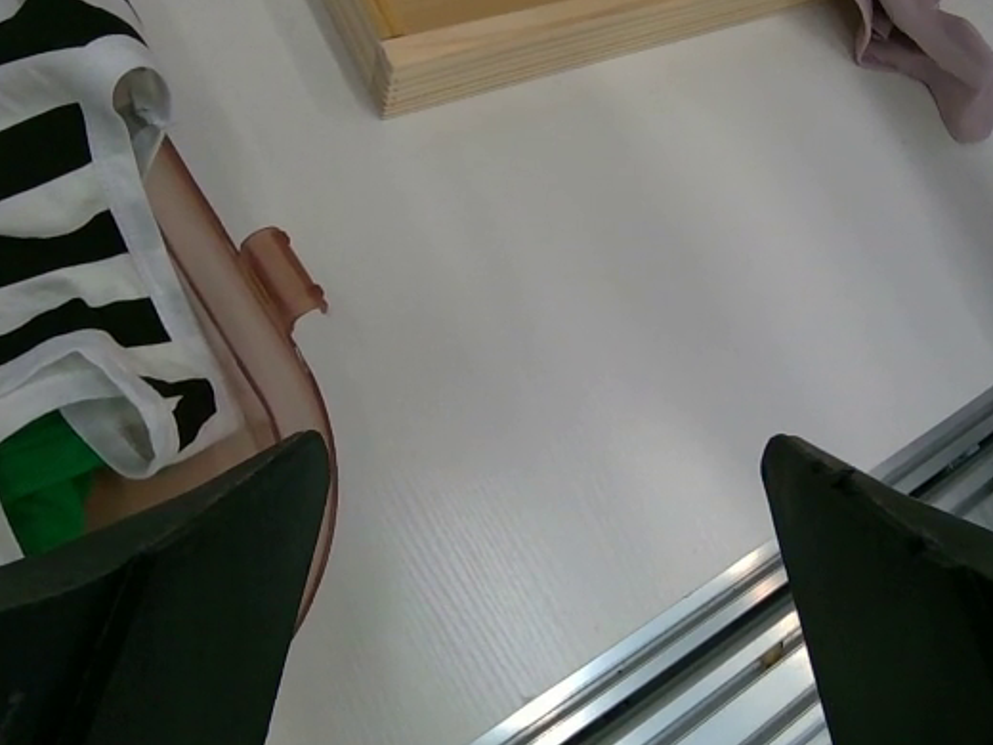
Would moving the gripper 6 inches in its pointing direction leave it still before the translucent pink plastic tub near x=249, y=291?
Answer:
no
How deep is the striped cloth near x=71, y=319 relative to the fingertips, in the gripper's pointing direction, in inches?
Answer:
~3.9 inches
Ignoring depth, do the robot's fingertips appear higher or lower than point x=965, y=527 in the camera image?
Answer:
higher
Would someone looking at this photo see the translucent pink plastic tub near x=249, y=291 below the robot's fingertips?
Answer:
no
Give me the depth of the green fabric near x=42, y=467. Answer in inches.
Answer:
~10.7 inches
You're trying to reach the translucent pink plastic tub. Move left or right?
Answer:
left
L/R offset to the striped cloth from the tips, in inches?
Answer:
left by 7.0 inches
